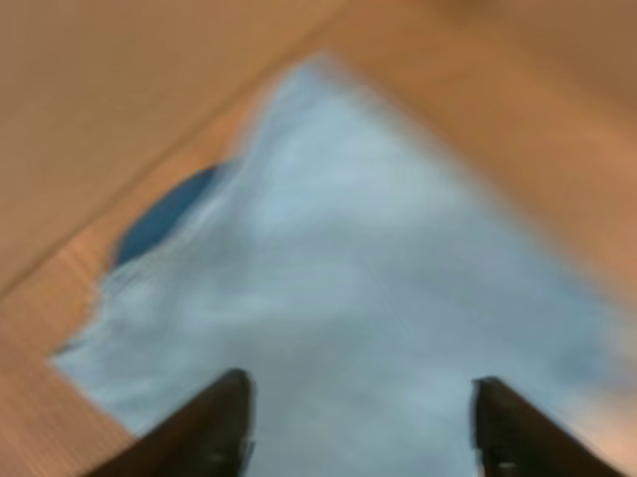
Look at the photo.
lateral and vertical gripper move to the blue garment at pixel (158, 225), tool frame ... Left: 15.9 cm / down: 6.3 cm.
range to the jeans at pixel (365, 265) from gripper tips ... 22.3 cm.
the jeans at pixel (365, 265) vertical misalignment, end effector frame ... Down: 8.5 cm.
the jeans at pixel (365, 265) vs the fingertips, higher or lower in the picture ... Higher.
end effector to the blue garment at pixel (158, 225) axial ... 22.7 cm.
